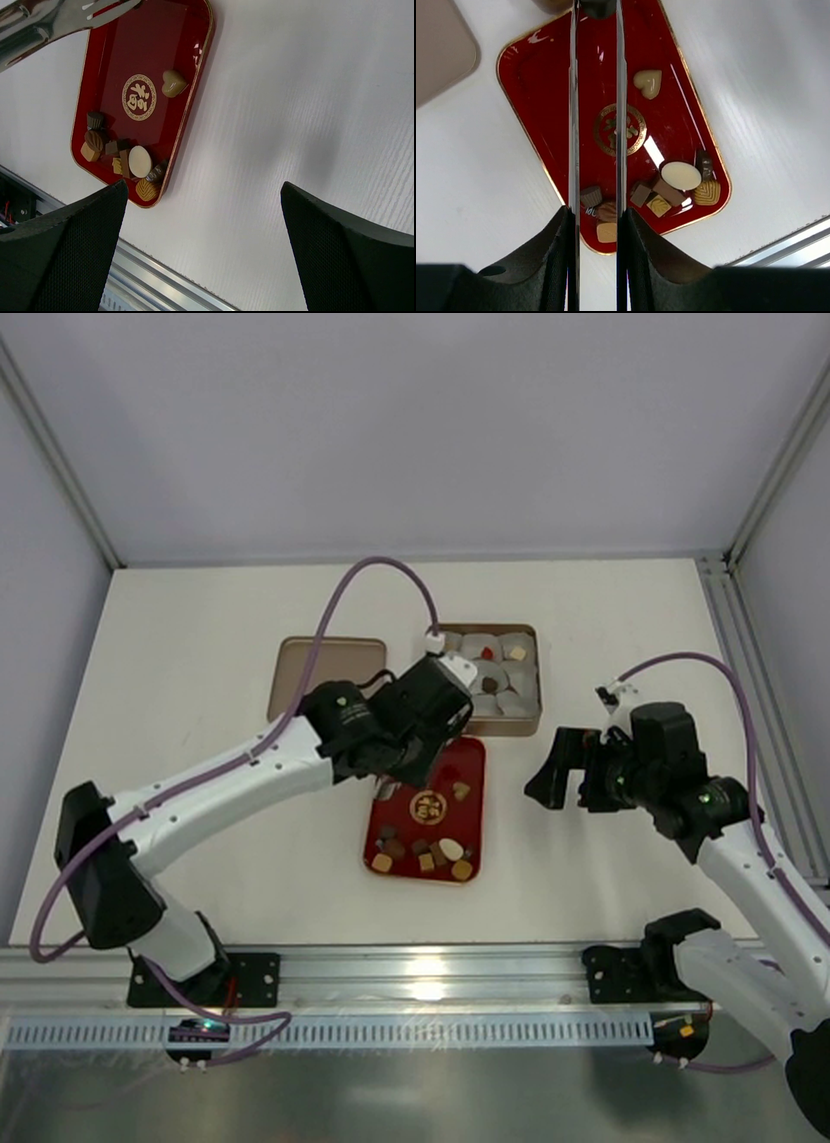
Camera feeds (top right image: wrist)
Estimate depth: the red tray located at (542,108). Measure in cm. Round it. 31 cm
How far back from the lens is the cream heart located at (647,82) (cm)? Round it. 29 cm
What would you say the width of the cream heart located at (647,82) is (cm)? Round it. 3 cm
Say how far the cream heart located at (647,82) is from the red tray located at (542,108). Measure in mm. 110 mm
